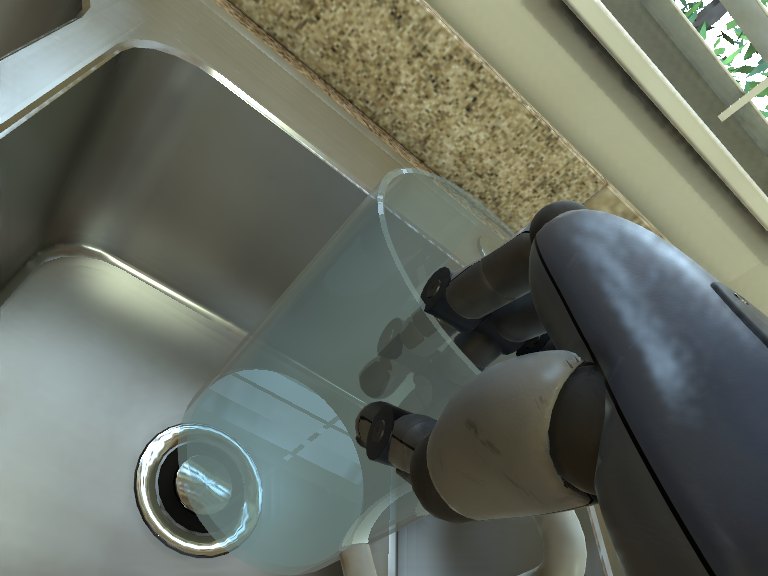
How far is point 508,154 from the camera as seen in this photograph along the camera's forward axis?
52.4 centimetres

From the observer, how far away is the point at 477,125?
1.666 ft

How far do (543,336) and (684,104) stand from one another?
0.411 m

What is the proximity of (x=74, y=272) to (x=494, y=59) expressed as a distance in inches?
14.99

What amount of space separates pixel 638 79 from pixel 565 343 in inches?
17.95

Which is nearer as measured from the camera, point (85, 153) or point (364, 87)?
point (85, 153)

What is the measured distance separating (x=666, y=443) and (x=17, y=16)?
1.350 ft

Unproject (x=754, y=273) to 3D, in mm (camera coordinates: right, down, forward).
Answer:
(409, -16, 624)

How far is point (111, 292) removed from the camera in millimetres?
419

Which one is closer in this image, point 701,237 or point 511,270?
point 511,270

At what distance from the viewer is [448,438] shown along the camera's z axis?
0.374 ft

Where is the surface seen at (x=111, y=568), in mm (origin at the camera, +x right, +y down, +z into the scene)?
(-149, 154, 310)

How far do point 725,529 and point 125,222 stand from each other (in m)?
0.431

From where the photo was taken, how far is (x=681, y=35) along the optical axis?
50.3 cm

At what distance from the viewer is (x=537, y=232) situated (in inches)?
5.33

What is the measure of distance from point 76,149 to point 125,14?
8.4cm

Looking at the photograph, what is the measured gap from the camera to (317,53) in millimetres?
474

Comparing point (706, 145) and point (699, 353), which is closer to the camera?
point (699, 353)

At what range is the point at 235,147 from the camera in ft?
1.277

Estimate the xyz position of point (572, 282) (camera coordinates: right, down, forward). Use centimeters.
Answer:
(3.7, -0.1, 11.0)

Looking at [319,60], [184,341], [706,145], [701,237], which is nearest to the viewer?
[184,341]

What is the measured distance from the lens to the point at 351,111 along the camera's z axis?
491 mm

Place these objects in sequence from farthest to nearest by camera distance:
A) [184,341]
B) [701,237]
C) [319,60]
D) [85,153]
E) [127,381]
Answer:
[701,237] > [319,60] > [184,341] > [127,381] > [85,153]
